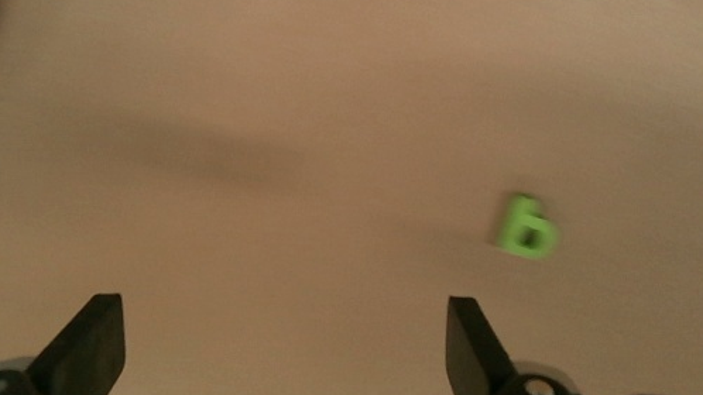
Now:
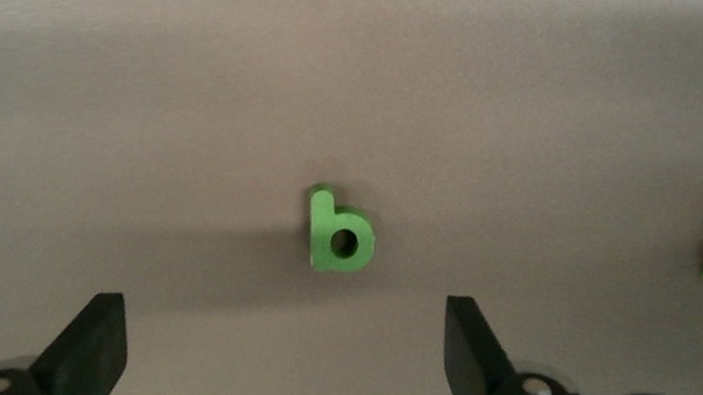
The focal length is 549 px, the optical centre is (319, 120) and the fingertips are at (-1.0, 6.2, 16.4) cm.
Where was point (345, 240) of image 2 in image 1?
[527, 235]
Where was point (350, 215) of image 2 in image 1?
[543, 219]
